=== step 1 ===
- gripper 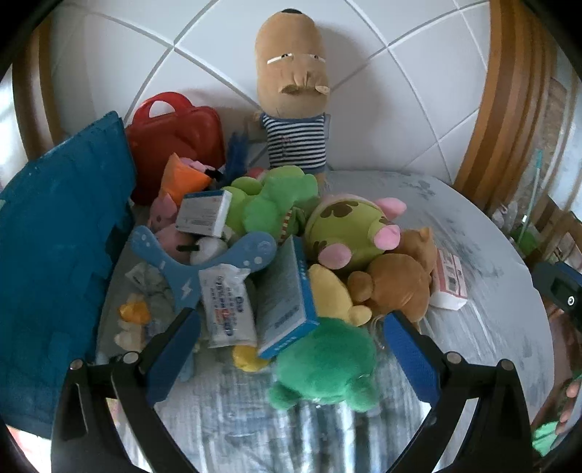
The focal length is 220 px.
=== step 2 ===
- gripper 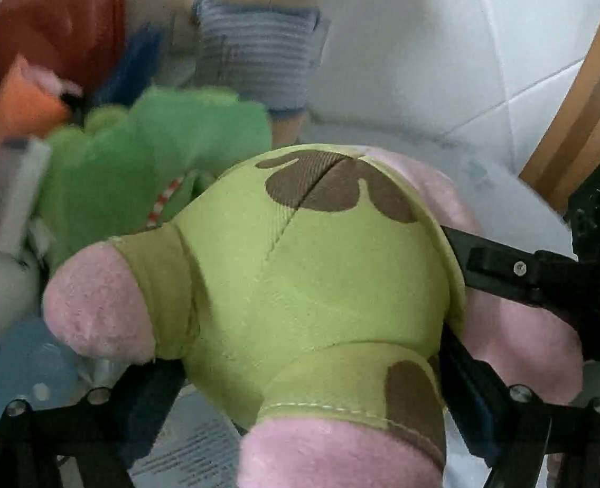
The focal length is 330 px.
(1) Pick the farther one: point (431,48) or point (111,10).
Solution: point (431,48)
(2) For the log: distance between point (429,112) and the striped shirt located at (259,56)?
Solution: 41 centimetres
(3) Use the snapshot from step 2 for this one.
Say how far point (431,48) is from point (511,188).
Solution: 32 centimetres
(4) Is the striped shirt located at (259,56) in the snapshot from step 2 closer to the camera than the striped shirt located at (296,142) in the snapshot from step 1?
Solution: yes
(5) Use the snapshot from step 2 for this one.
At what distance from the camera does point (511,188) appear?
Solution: 56 centimetres
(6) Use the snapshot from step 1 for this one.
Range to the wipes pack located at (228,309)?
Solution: 27 centimetres
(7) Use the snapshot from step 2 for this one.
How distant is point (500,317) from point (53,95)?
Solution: 38 centimetres
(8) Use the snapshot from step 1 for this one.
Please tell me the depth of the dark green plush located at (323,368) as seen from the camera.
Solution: 22 centimetres
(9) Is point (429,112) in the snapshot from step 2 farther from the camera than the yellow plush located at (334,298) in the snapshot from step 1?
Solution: yes
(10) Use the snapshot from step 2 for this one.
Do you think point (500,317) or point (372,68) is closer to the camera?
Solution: point (500,317)
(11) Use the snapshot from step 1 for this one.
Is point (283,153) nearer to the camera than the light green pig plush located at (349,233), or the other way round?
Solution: the light green pig plush located at (349,233)
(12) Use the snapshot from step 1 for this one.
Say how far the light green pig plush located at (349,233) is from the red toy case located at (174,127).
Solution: 44 centimetres
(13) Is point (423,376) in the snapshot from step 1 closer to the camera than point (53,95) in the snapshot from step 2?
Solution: yes
